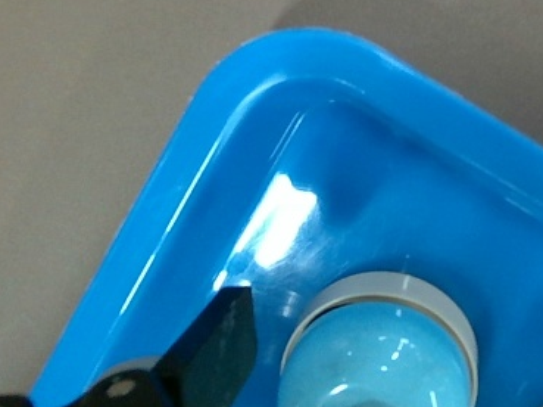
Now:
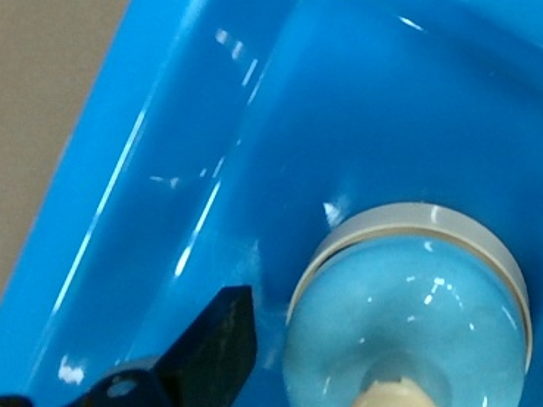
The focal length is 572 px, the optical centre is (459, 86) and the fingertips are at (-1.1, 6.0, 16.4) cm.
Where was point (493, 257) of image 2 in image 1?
[449, 321]
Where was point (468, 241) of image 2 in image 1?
[430, 308]
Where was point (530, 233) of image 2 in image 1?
[481, 300]
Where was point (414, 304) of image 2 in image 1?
[383, 359]
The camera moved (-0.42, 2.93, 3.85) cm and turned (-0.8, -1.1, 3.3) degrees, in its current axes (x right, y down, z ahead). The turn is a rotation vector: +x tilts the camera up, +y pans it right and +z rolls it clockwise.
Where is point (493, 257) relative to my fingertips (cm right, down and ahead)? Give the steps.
In image 1: (449, 321)
Lens distortion: small
Without the rotation = (449, 321) rotated by (0.8, 1.1, -3.3) degrees = (473, 312)
Parallax in y = 312 - 257 = 55 px
Pixels from centre = 312 - 86 = 226 px
Depth = (focal length * move down - pixels from centre * move ahead) / parallax = (572 * 2.93 - 226 * 3.85) / 55 = (1675.96 - 870.1) / 55 = 805.86 / 55 = 14.7 cm
Right of the camera = (x - centre x) * depth / focal length = (493 - 459) * 14.7 / 572 = 0.9 cm
Down from the camera = (y - centre y) * depth / focal length = (257 - 86) * 14.7 / 572 = 4.4 cm
From the fingertips = (right, down, depth) - fingertips = (0.9, 4.4, 14.7) - (-1.1, 6.0, 16.4) = (2.0, -1.6, -1.7) cm
If I closed now, would that point be between the fingertips? maybe
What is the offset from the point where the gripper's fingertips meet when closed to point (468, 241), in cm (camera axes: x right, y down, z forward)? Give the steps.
In image 1: (430, 308)
Lens distortion: small
Without the rotation = (430, 308) rotated by (0.8, 1.1, -3.3) degrees = (454, 300)
Parallax in y = 300 - 241 = 59 px
Pixels from centre = 300 - 86 = 214 px
Depth = (focal length * move down - pixels from centre * move ahead) / parallax = (572 * 2.93 - 214 * 3.85) / 59 = (1675.96 - 823.9) / 59 = 852.06 / 59 = 14.4 cm
Right of the camera = (x - centre x) * depth / focal length = (468 - 459) * 14.4 / 572 = 0.2 cm
Down from the camera = (y - centre y) * depth / focal length = (241 - 86) * 14.4 / 572 = 3.9 cm
From the fingertips = (right, down, depth) - fingertips = (0.2, 3.9, 14.4) - (-1.1, 6.0, 16.4) = (1.3, -2.1, -2.0) cm
If I closed now, would that point be between the fingertips? no
